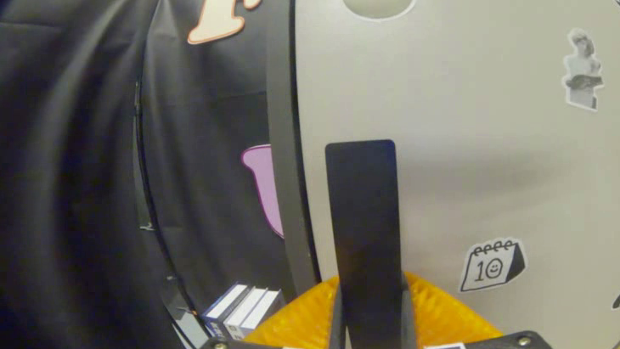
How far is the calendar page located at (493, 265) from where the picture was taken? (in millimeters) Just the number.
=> 135
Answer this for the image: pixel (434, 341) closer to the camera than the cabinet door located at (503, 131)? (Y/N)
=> Y
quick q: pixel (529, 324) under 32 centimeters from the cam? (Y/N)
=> Y
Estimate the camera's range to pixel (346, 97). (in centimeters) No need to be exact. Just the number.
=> 15
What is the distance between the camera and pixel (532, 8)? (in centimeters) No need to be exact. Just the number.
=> 11
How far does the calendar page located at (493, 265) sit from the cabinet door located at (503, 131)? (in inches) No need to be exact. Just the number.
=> 4
